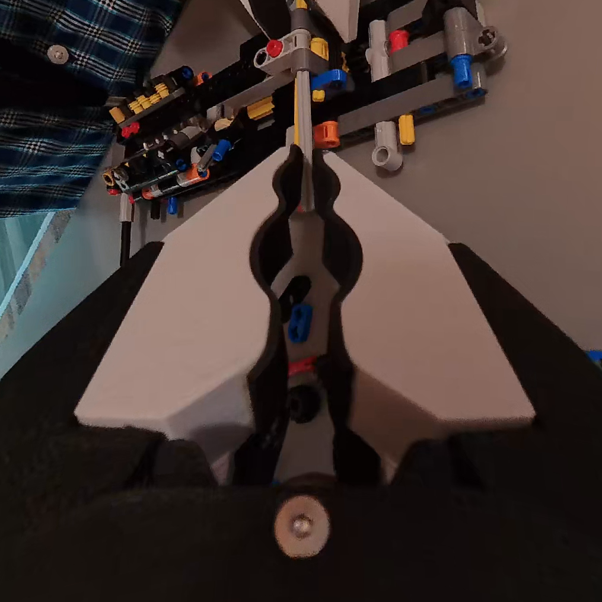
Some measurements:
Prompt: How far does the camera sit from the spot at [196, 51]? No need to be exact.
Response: 24 cm or so.

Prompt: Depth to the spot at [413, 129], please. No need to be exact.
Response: I'd estimate 15 cm.

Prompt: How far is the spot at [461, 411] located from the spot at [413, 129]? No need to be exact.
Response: They're about 11 cm apart.

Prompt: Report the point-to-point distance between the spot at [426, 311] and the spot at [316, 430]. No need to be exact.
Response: Somewhere around 12 cm.

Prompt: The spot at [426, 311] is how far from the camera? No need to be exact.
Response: Close to 8 cm.

